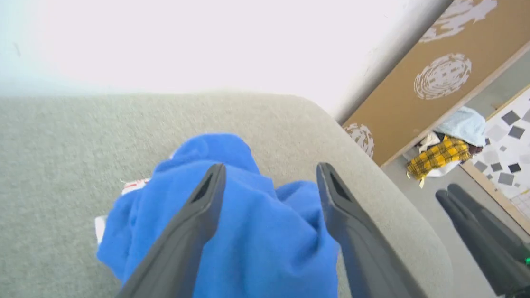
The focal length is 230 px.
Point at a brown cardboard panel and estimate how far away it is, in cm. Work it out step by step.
Pixel: (457, 66)
Edges: (437, 21), (486, 77)
Span in the image = √((486 − 437)² + (77 − 21)²) = 74 px
True span ≈ 23.4 cm
Depth = focal length × true span / span in the image = 230 × 23.4 / 74 = 72.7 cm
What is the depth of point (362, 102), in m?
1.083
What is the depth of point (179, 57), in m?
0.432
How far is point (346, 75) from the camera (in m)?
0.812
